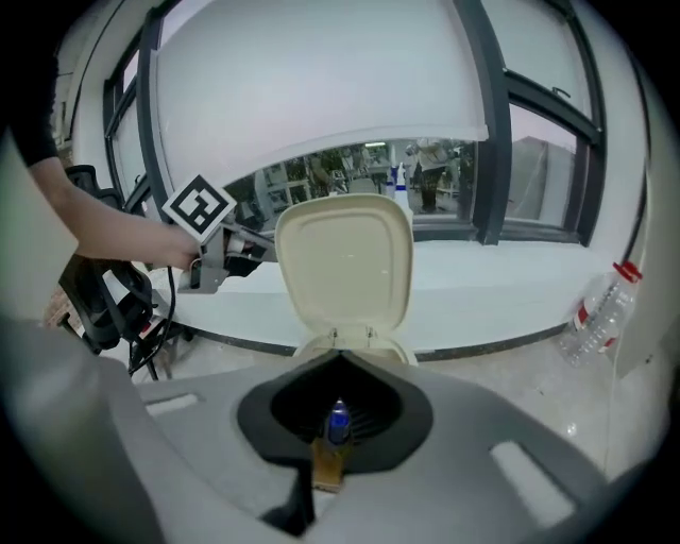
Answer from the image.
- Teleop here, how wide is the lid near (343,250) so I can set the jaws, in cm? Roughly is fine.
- 19 centimeters.
